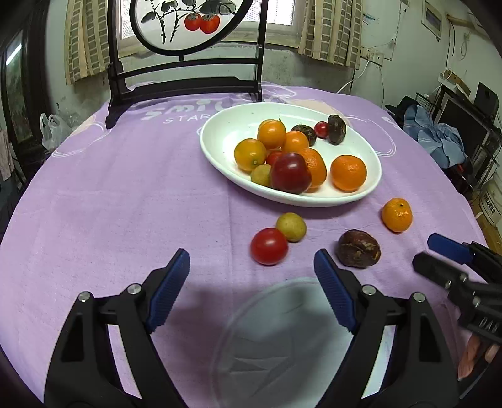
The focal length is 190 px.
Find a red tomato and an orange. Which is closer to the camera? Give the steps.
Red tomato: at (269, 244), depth ≈ 14.4 cm
Orange: at (396, 213), depth ≈ 17.5 cm
Depths: 14.4 < 17.5
Closer to the camera: red tomato
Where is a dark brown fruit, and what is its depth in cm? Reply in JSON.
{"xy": [358, 249], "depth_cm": 13.6}
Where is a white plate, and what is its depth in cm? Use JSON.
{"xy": [232, 125], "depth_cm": 29.1}
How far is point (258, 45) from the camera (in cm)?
30.1
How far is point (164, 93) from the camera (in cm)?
36.3
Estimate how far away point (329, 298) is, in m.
0.085
